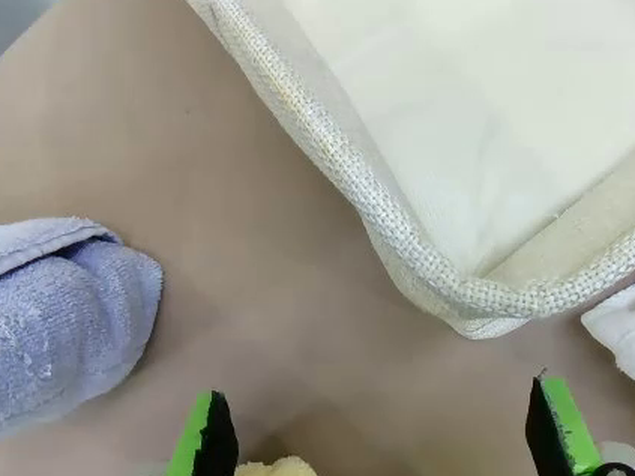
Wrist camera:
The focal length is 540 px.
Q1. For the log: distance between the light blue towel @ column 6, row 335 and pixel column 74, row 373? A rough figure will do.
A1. 0.04 meters.

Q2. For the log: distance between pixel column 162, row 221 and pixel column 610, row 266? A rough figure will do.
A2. 0.23 meters.

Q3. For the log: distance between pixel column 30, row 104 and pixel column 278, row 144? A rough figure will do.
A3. 0.18 meters.

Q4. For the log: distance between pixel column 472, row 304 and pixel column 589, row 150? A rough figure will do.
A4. 0.16 meters.

